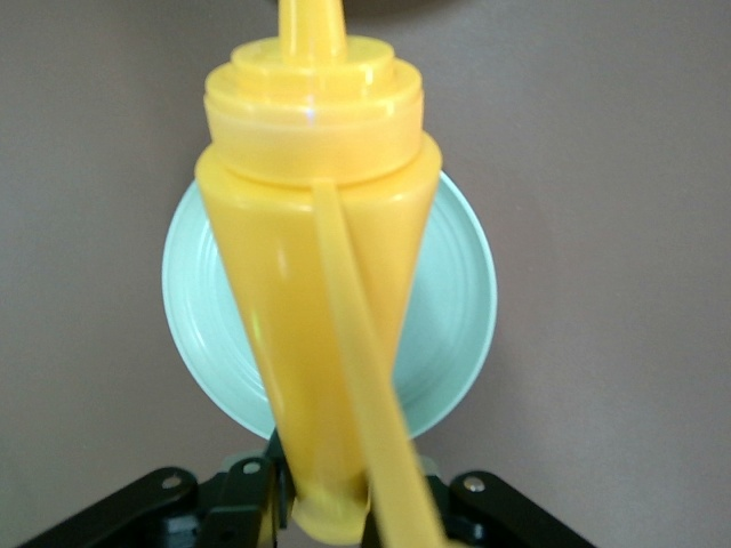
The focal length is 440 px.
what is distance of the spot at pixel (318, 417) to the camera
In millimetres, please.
Around 109 mm.
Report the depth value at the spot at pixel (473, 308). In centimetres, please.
25.1 cm.
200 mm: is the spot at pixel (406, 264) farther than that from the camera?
Nope
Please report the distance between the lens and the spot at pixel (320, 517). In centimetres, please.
Approximately 13.0 cm.
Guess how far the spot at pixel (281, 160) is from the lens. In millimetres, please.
It's about 84 mm away.
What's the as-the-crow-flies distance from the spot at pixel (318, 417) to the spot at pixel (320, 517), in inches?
That's roughly 1.7 in.
